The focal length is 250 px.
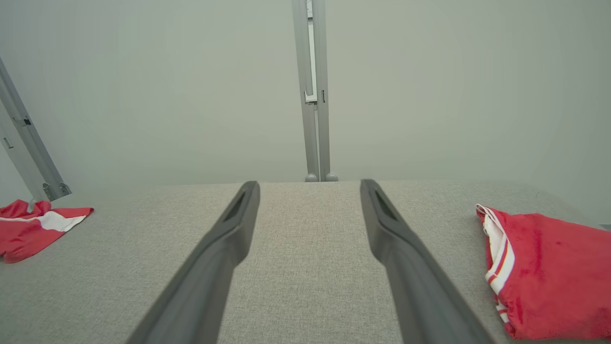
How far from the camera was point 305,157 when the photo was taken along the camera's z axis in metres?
0.801

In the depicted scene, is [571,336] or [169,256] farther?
[169,256]

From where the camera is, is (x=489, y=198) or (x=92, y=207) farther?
(x=92, y=207)

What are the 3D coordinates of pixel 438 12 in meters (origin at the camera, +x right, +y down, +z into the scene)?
(0.316, -0.381, 0.588)

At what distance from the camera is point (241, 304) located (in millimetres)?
268

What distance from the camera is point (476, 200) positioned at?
1.368 feet

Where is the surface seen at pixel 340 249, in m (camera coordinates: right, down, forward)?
(0.045, 0.100, 0.329)

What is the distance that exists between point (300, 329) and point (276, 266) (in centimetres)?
8.2

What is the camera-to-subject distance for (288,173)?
0.829 m

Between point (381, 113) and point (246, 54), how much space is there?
16.09 inches

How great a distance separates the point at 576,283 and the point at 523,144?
0.597 metres

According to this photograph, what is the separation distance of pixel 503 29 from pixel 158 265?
2.773ft

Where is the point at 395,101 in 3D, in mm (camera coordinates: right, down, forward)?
(246, -194, 692)

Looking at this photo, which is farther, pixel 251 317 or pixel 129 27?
pixel 129 27

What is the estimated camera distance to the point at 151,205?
0.469 metres

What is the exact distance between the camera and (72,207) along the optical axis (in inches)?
19.95

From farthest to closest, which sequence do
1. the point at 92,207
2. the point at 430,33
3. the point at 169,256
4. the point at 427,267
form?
the point at 430,33 → the point at 92,207 → the point at 169,256 → the point at 427,267

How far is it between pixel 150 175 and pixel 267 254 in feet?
2.476

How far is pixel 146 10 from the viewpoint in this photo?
64.8 centimetres

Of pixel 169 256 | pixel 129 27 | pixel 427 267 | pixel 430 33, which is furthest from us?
pixel 129 27

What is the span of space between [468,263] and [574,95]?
2.150 ft

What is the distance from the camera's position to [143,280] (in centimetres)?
30.6

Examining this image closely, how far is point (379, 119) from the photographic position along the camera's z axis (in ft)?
2.361
